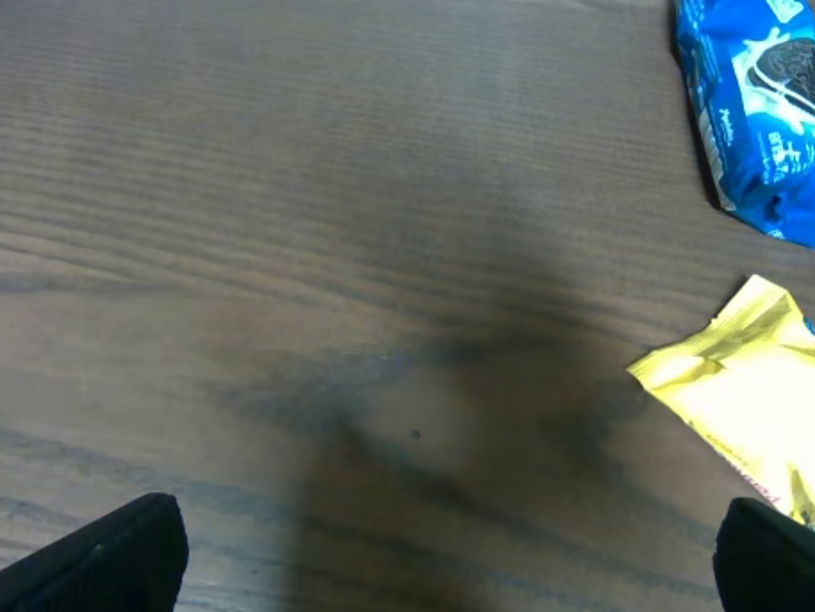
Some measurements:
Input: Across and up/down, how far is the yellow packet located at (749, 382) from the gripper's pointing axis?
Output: To line the gripper up with the yellow packet located at (749, 382) in its own frame, it should move 3.8 inches right and 1.0 inches down.
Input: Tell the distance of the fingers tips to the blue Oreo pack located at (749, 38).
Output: The blue Oreo pack located at (749, 38) is 9.5 inches away.
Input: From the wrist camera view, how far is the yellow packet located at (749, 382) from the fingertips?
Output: Looks like 5.2 inches.
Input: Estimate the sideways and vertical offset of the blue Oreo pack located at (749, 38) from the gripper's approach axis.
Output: Aligning the claw with the blue Oreo pack located at (749, 38) in the gripper's frame takes 4.9 inches right and 2.9 inches up.
